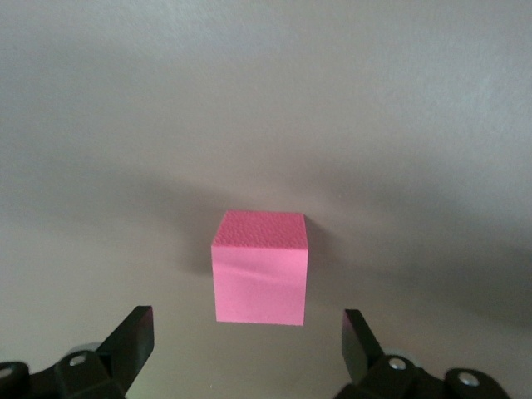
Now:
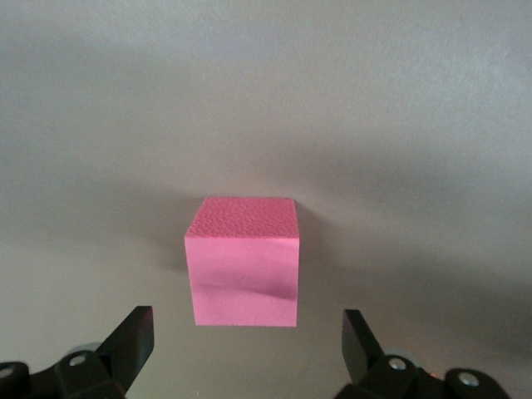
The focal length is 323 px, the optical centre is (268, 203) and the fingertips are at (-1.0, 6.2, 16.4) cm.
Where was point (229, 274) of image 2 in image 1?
[247, 279]
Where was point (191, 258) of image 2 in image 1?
[216, 264]
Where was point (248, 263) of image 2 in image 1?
[264, 269]
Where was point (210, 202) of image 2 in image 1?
[231, 215]
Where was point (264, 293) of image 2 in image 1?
[276, 295]
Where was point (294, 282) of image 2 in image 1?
[302, 287]
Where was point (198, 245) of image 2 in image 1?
[222, 253]
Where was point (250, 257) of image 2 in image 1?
[266, 264]
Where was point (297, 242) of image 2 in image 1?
[306, 253]
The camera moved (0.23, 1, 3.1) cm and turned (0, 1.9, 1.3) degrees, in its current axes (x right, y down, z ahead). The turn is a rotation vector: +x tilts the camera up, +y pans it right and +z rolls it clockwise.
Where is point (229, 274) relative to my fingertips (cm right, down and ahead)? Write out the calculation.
In image 1: (247, 279)
Lens distortion: small
With the camera's turn undone = (247, 279) rotated by (0, -1.9, -1.3) degrees = (238, 280)
Shift in x = 238 − 229 = 9 px, too small to triangulate
Depth by eye ≈ 17.5 cm
Right of the camera = (x − centre x) × depth / focal length = (229 − 268) × 17.5 / 323 = -2.1 cm
Down from the camera = (y − centre y) × depth / focal length = (274 − 203) × 17.5 / 323 = 3.8 cm
From the fingertips = (right, down, depth) − fingertips = (-2.1, 3.8, 17.5) − (-1.0, 6.2, 16.4) = (-1.1, -2.4, 1.1) cm
Between the fingers? no
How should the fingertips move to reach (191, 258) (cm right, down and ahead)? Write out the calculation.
In image 1: (216, 264)
Lens distortion: small
With the camera's turn undone = (216, 264) rotated by (0, -1.9, -1.3) degrees = (206, 266)
Shift in x = 206 − 191 = 15 px
Pixels from centre = 206 − 268 = -62 px
Depth = (focal length × move right − pixels from centre × move ahead) / shift = (323 × 0.23 − (-62) × 3.1) / 15 = (74.29 − (-192.2)) / 15 = 266.49 / 15 = 17.8 cm
Right of the camera = (x − centre x) × depth / focal length = (191 − 268) × 17.8 / 323 = -4.2 cm
Down from the camera = (y − centre y) × depth / focal length = (258 − 203) × 17.8 / 323 = 3.0 cm
From the fingertips = (right, down, depth) − fingertips = (-4.2, 3.0, 17.8) − (-1.0, 6.2, 16.4) = (-3.2, -3.2, 1.4) cm
Between the fingers? no
